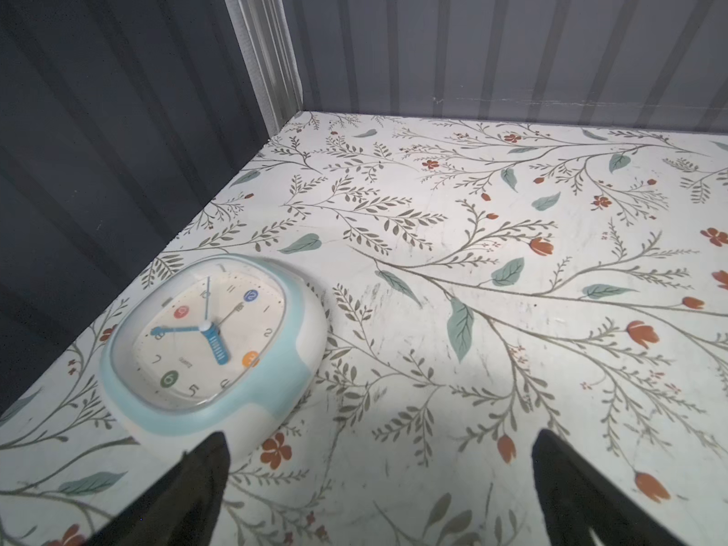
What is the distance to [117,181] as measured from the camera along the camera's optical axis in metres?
0.268

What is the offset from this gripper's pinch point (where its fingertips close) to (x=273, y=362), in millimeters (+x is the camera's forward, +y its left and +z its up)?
(45, 44, 14)

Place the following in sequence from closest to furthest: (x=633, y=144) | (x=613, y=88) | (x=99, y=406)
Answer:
(x=99, y=406), (x=633, y=144), (x=613, y=88)

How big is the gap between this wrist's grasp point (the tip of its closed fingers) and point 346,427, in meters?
0.062

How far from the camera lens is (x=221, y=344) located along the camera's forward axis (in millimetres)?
155

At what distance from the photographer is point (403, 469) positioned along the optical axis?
13.7cm

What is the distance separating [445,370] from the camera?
0.535 ft

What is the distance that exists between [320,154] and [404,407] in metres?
0.255

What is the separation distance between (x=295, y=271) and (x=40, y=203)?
0.594 ft

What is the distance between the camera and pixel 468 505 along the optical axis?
0.413 ft

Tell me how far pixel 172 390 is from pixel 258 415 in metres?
0.045

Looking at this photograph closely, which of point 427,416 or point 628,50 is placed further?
point 628,50

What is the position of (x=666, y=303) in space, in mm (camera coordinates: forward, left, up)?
(171, -179, -17)

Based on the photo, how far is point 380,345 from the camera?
177 mm

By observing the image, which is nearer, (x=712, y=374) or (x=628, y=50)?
(x=712, y=374)

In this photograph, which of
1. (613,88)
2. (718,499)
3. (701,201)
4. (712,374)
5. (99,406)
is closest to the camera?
(718,499)

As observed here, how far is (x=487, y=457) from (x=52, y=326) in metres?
0.309

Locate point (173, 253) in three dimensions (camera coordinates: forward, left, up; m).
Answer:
(0.250, 0.149, 0.014)

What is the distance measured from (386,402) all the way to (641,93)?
1.309 feet

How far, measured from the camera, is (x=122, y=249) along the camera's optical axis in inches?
10.99

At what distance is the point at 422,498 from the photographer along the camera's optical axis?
0.425 feet

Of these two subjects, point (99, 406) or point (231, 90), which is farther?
point (231, 90)

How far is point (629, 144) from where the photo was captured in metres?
0.275

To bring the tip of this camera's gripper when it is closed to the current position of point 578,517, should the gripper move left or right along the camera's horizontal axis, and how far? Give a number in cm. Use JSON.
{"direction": "right", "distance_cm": 4.8}

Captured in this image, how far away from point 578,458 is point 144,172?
0.354 meters

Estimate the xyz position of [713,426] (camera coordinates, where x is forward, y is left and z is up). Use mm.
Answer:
(131, -160, -65)

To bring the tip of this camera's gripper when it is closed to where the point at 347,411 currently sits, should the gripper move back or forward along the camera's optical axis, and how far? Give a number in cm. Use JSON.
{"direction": "forward", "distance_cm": 6.2}
